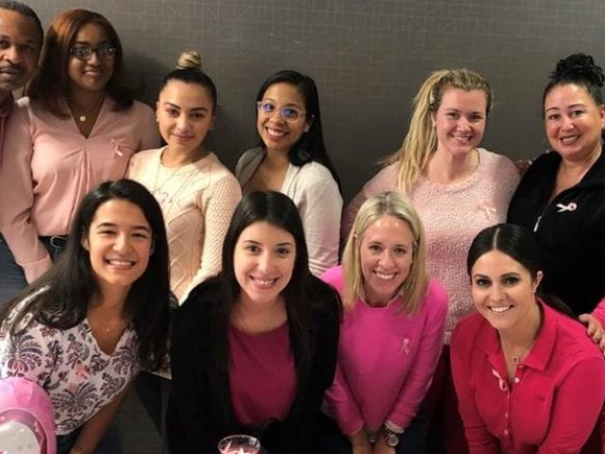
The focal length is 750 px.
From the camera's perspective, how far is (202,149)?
8.56 feet

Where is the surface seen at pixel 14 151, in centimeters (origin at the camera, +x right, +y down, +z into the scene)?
(-89, -23, 243)

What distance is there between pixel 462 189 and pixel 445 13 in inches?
29.8

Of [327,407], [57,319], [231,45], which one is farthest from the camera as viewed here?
[231,45]

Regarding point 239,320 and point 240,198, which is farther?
point 240,198

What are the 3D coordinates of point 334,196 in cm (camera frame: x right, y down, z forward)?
(11, -10, 250)

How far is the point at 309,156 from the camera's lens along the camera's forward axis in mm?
2552

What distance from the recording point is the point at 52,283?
2.00 meters

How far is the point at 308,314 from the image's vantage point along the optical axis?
2062 millimetres

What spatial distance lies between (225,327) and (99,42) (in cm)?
108

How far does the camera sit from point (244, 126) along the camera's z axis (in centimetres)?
283

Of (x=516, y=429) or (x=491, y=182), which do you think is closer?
(x=516, y=429)

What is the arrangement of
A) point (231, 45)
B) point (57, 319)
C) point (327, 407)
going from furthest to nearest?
1. point (231, 45)
2. point (327, 407)
3. point (57, 319)

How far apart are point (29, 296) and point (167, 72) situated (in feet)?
3.58

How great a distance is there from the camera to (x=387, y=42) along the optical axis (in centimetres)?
277

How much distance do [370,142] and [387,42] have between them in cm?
38

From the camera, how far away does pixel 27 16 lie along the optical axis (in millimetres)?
2308

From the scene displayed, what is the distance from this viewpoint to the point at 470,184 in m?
2.42

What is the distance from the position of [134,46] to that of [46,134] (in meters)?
0.49

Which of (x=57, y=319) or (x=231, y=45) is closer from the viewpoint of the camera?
(x=57, y=319)

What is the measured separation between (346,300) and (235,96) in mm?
987

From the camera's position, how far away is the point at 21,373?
1891mm

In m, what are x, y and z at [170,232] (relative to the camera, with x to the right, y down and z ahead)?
(-0.42, 0.02, 2.44)
